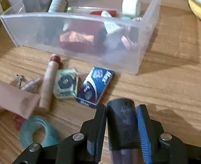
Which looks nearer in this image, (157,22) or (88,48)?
(88,48)

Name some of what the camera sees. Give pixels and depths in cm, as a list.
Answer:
- dark purple tube [124,143]: 10.1 cm
- table [193,94]: 13.9 cm

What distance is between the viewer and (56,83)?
0.17m

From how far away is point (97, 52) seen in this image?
170 mm

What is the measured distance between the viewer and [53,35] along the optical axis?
183mm

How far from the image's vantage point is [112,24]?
0.12 meters

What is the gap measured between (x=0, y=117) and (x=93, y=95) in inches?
5.52

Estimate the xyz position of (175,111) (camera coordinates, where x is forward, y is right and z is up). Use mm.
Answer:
(134, 76, -31)

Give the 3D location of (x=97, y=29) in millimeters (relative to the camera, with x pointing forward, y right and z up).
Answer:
(137, -4, 51)

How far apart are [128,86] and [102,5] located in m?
0.21

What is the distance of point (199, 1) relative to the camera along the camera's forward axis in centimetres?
15.3

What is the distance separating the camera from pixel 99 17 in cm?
12.5

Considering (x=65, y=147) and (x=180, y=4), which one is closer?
(x=65, y=147)

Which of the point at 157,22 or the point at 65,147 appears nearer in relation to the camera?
the point at 65,147

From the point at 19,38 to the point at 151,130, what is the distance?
10.55 inches

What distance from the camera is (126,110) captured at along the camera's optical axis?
0.367 feet

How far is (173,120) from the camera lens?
12.9 cm

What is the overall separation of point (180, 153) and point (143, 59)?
0.469 ft
